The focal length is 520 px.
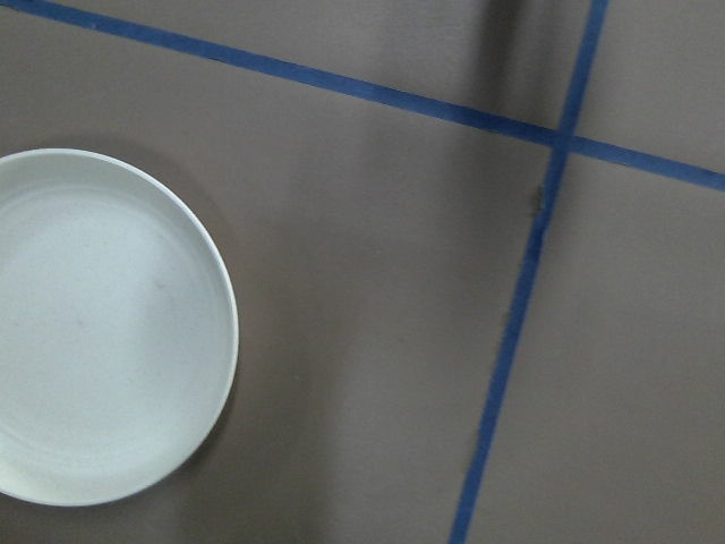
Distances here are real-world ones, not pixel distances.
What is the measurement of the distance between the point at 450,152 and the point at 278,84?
0.106 meters

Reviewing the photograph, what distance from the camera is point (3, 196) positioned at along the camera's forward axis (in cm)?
29.3

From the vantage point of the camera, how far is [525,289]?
301 mm

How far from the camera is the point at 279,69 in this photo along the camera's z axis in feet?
0.986

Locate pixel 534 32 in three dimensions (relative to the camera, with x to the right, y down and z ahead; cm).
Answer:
(9.6, -13.4, 29.4)

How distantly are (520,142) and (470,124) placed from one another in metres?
0.030

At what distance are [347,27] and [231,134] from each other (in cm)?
9.0

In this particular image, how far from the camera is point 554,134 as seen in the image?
296mm

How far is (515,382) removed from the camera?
304 mm

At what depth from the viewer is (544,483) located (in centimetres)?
30.5

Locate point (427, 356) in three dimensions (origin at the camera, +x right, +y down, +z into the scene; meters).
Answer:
(0.037, 0.050, 0.305)

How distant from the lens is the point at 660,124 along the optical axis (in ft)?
0.964

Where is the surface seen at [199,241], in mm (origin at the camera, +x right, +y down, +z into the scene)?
(-94, -16, 299)

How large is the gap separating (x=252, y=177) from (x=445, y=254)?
4.75 inches

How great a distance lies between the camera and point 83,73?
30.6 centimetres

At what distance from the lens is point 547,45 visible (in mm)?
294

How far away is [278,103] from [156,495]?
245mm

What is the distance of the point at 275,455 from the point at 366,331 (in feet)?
0.300
